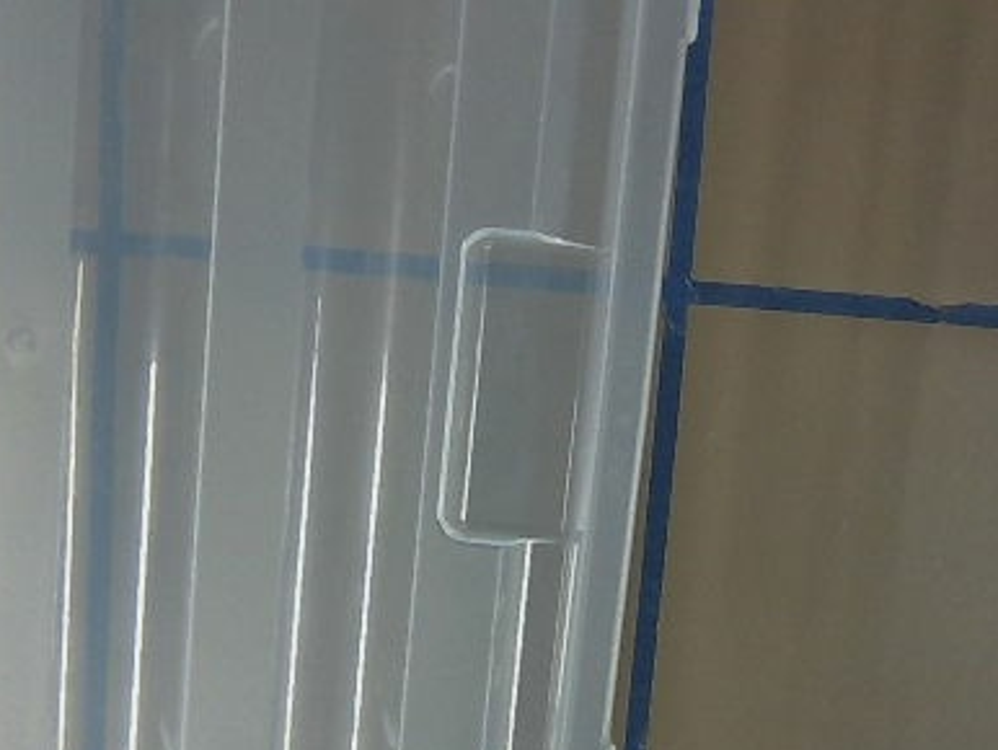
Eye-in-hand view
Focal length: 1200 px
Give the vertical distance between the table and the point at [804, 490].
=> It's 0.0 centimetres up.
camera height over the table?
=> It's 51.8 centimetres up.
